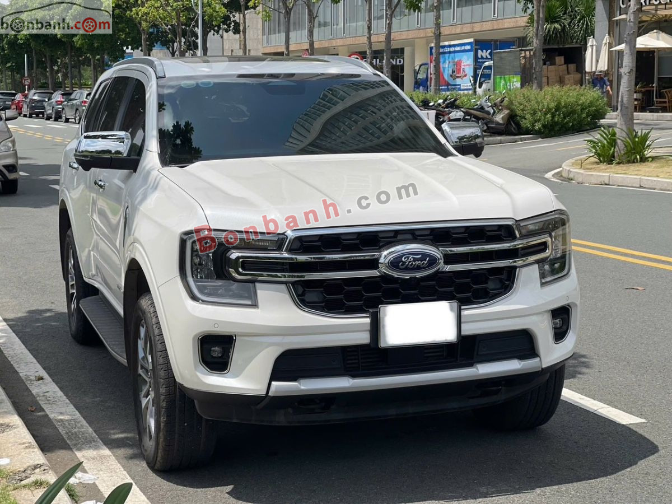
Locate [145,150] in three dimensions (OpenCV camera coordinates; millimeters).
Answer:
(-960, -512, 5023)

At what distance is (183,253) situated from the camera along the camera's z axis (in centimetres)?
394

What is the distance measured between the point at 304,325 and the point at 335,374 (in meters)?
0.24

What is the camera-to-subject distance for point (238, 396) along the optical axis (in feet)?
12.7

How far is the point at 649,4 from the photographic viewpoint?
36125mm

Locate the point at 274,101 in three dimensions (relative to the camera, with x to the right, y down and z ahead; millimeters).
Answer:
(-331, -811, 5383)

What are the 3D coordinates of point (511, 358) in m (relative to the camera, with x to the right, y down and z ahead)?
(0.72, 0.44, 4.13)

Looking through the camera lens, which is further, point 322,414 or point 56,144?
point 56,144

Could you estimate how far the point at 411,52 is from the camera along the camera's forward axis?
63.8 metres

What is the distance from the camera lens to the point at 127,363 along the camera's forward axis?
15.7ft

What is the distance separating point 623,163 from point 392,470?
51.7 ft

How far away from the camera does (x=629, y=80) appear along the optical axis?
755 inches

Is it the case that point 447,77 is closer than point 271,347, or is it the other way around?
point 271,347

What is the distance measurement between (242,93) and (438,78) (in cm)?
2864

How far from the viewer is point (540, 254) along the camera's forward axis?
13.8ft

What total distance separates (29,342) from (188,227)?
3.39 meters

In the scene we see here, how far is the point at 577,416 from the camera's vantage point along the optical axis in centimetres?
509

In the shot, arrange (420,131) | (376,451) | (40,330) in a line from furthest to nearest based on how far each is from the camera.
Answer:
(40,330)
(420,131)
(376,451)

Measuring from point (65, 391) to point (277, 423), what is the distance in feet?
7.19

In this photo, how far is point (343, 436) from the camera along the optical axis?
15.8 ft

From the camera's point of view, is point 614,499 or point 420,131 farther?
point 420,131

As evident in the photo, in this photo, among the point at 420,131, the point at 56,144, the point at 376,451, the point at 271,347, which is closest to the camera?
the point at 271,347

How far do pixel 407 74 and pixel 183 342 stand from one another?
61.7 meters
